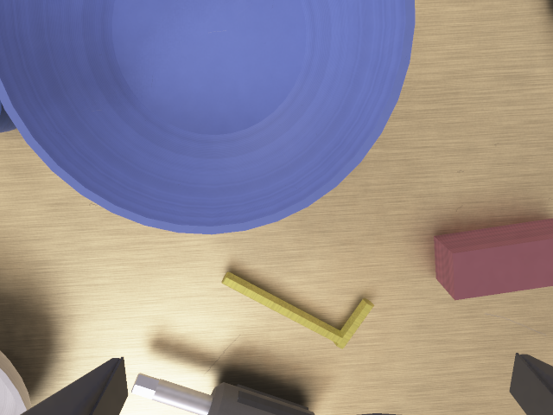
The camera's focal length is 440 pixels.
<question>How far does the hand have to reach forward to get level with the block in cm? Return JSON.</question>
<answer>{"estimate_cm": 7.7}</answer>
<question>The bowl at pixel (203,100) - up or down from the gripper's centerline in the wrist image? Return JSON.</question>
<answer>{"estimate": "up"}</answer>
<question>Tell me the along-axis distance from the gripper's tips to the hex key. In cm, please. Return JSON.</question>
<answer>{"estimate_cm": 9.1}</answer>
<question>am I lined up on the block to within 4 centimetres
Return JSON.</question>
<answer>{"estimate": false}</answer>
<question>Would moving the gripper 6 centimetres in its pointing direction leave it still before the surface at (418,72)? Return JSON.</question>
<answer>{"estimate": true}</answer>
